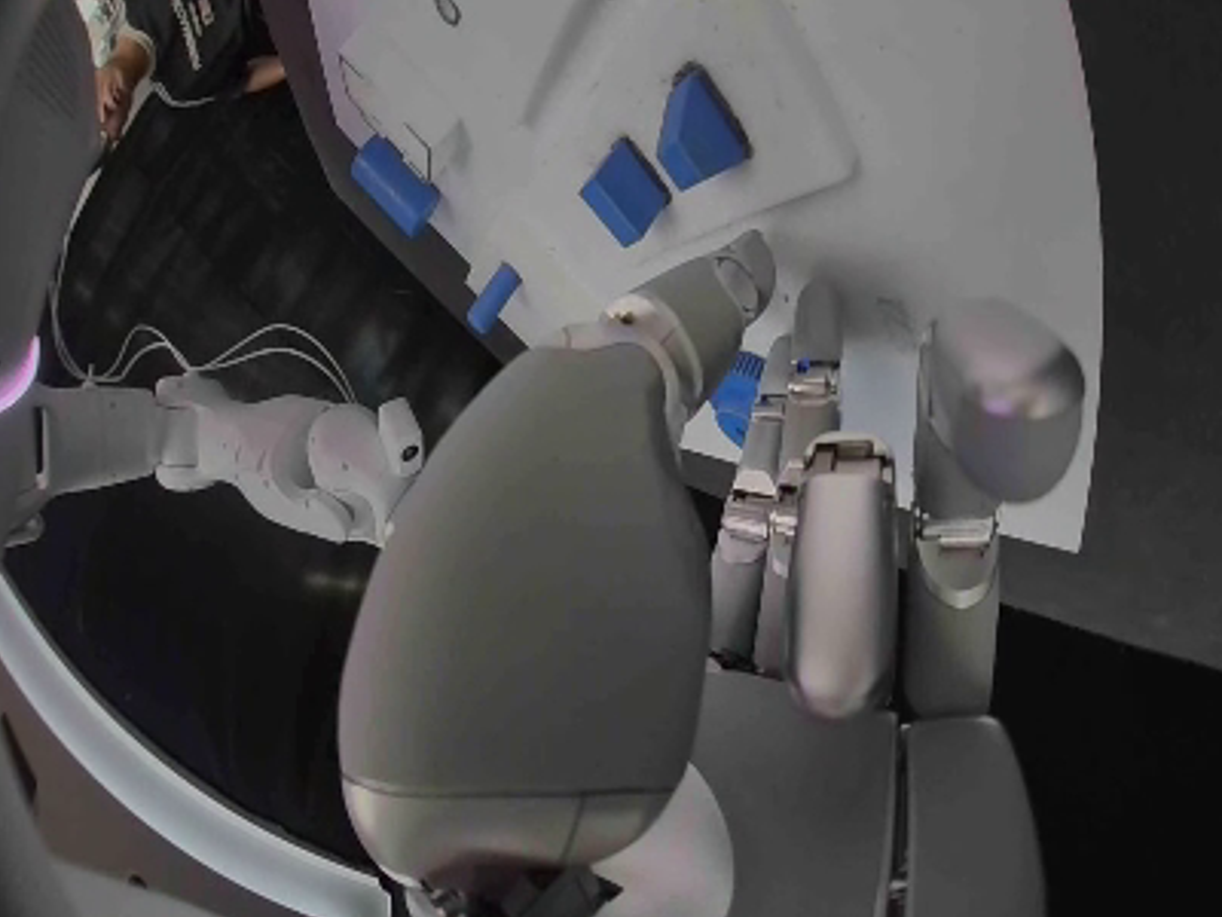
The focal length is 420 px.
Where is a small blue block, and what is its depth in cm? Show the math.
Position in the image: (701, 136)
Edge pixels: (674, 91), (715, 173)
Size in pixels = sqrt((715 - 674)^2 + (173 - 91)^2) = 92 px
Actual size: about 1.9 cm
Distance from the camera = focal length * actual size / size in pixels = 420 * 1.9 / 92 = 8.7 cm
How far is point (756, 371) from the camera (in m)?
0.180
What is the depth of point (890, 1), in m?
0.057
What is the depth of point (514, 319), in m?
0.330
